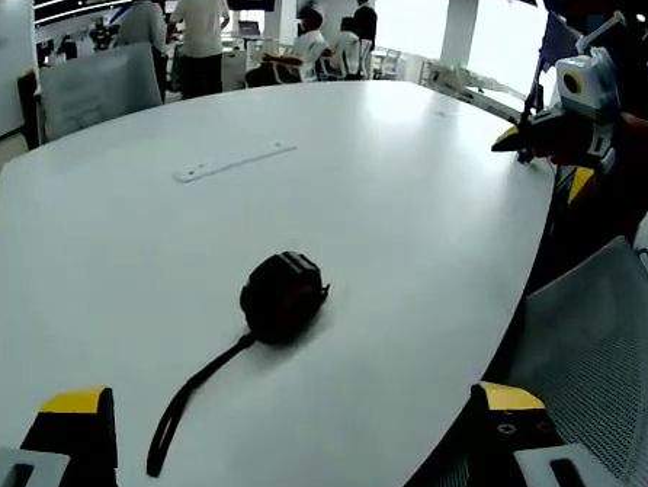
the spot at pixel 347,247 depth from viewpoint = 44.4 cm
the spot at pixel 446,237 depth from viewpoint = 49.6 cm
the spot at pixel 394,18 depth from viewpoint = 459.1 cm
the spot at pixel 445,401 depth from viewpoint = 27.7 cm
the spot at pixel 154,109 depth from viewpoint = 86.3 cm
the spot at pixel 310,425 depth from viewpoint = 24.9 cm
